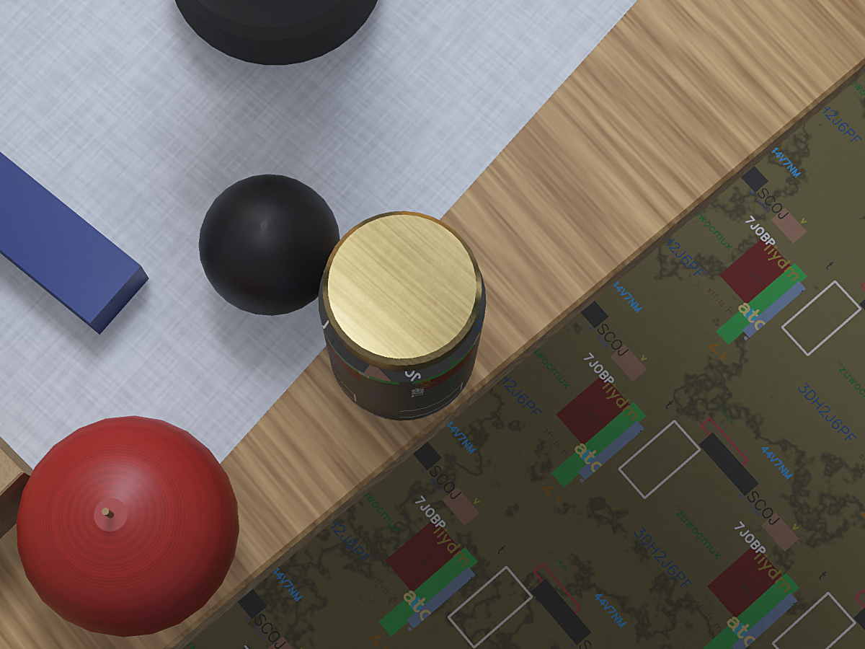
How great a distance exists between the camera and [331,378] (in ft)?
2.145

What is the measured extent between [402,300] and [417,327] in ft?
0.036

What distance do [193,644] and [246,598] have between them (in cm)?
6.4

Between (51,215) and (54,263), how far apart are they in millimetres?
20

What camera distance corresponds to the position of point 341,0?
2.145 feet

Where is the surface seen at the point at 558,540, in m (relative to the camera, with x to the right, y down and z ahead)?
(0.118, 0.203, 1.491)

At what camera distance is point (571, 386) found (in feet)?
5.002

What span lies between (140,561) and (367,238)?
0.461 feet

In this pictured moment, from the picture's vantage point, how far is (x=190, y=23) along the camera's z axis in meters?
0.677

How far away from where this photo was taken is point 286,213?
2.007ft

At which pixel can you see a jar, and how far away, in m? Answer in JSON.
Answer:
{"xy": [402, 314], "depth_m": 0.549}

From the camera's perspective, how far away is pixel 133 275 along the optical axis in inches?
25.28

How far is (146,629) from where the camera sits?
583mm

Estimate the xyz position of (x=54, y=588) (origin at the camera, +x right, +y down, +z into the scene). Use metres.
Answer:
(-0.136, 0.095, 0.571)

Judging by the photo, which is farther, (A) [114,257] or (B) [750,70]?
(B) [750,70]

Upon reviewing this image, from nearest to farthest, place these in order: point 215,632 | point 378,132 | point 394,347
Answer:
point 394,347
point 378,132
point 215,632

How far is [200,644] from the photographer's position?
146.4 centimetres

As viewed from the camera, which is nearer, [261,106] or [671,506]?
[261,106]
